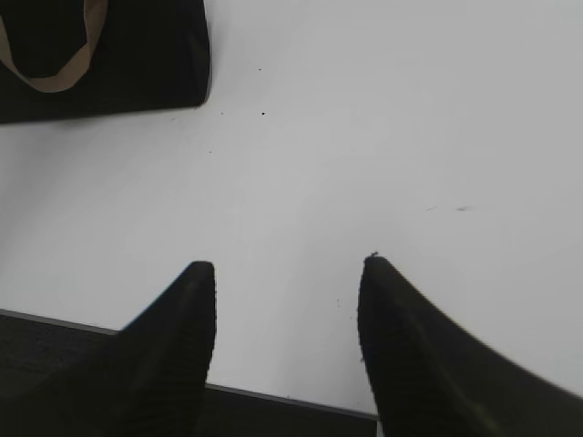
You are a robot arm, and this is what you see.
1. lateral delta fingertips to the bag @ column 109, row 54
[1] 15 cm left
[2] 15 cm right
[1] 15 cm left
2. From the camera's perspective on the wrist, up or down to point at the bag @ column 109, row 54?
[1] up
[2] down
[1] up
3. Along the approach vector, what's the offset from the TCP to the bag @ column 109, row 54?
[1] 21 cm
[2] 32 cm
[3] 48 cm
[4] 72 cm
[2] 32 cm
